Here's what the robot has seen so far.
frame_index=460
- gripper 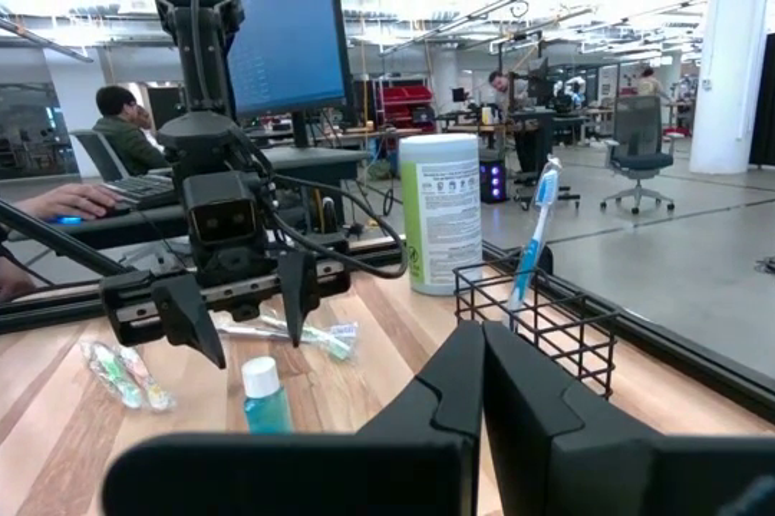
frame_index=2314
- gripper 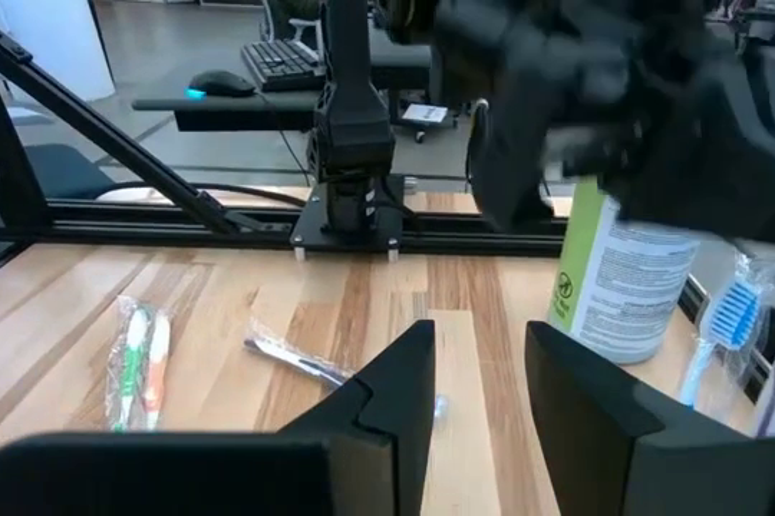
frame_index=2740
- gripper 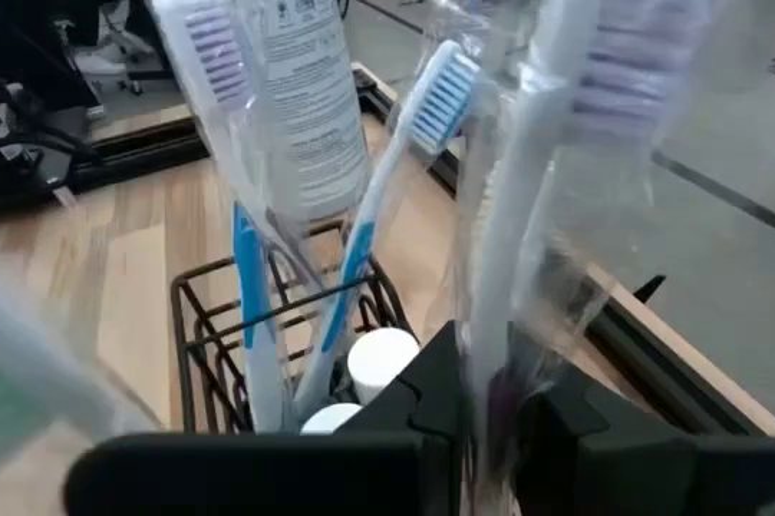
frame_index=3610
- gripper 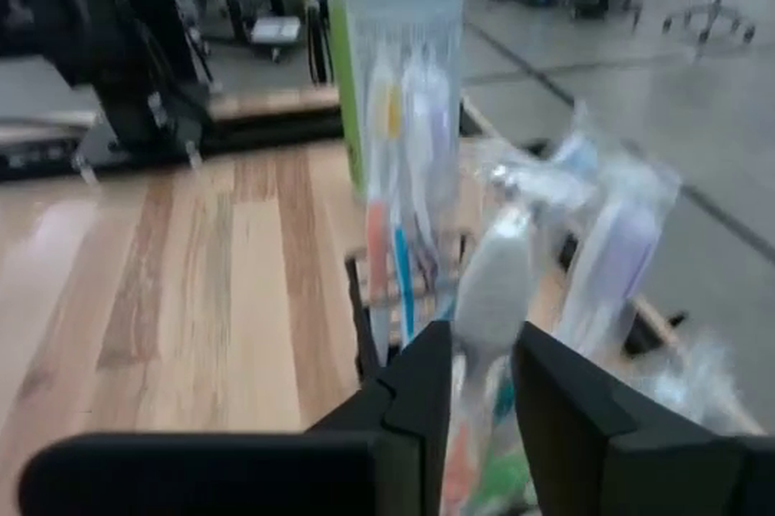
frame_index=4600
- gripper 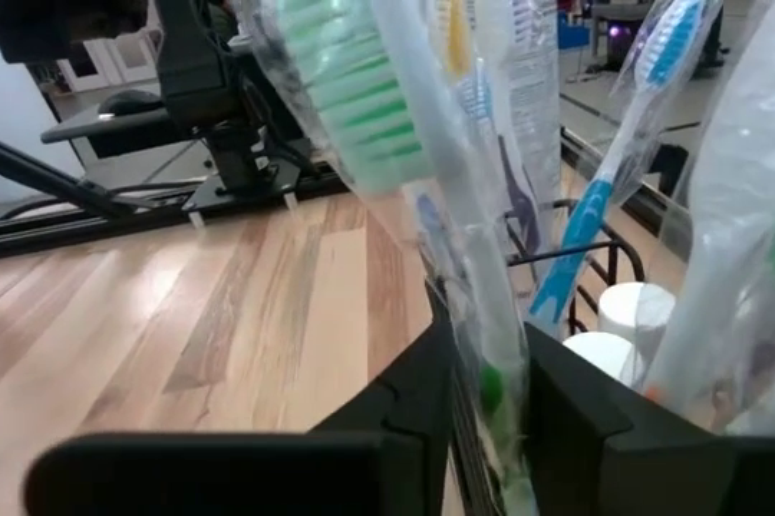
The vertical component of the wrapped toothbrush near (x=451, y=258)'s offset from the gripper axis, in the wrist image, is 2.7 cm up.
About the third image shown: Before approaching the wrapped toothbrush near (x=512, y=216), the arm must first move 0.0 cm right and 3.8 cm up.
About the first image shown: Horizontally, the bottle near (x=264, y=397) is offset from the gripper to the left.
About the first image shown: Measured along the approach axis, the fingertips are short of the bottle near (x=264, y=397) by 14.6 cm.
